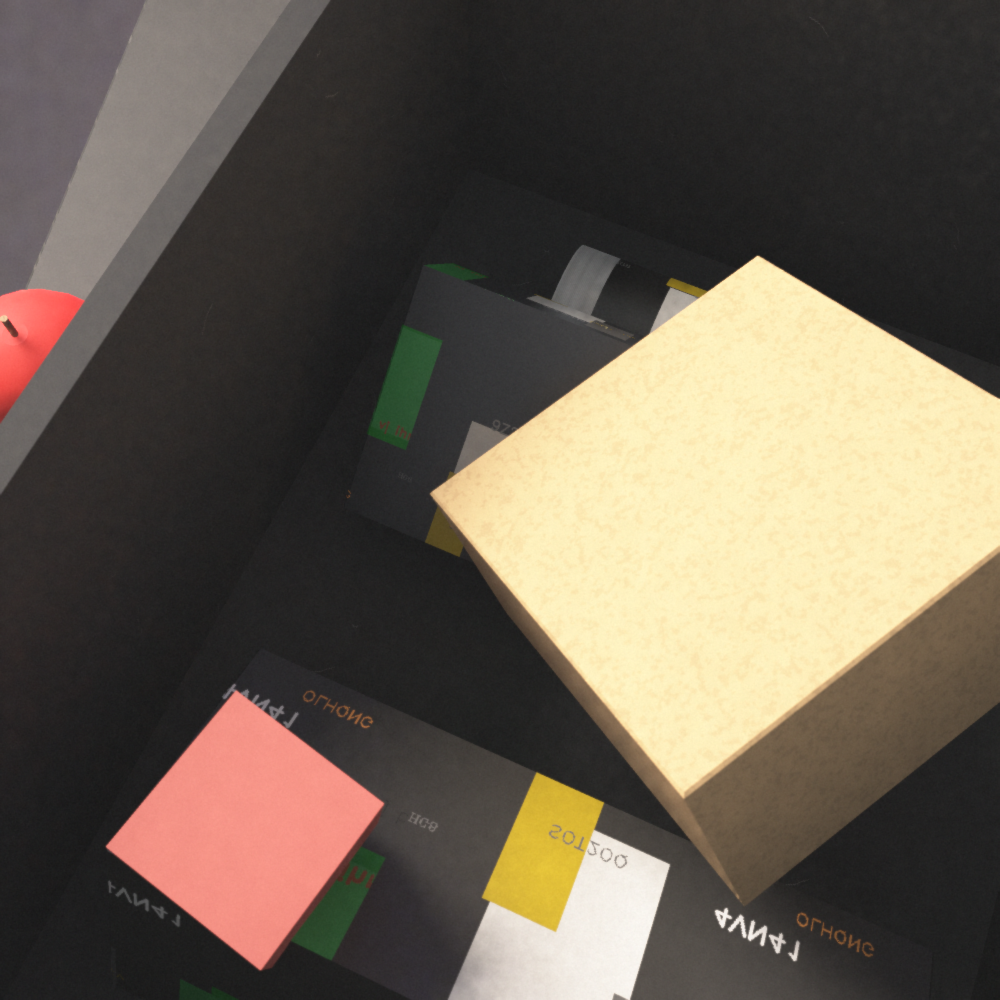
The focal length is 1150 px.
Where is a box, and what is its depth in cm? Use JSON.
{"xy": [756, 562], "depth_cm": 26.0}
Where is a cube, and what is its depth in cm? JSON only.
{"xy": [248, 830], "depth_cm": 25.0}
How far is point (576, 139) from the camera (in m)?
0.444
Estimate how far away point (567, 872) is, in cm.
30.6
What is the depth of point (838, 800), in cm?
26.8
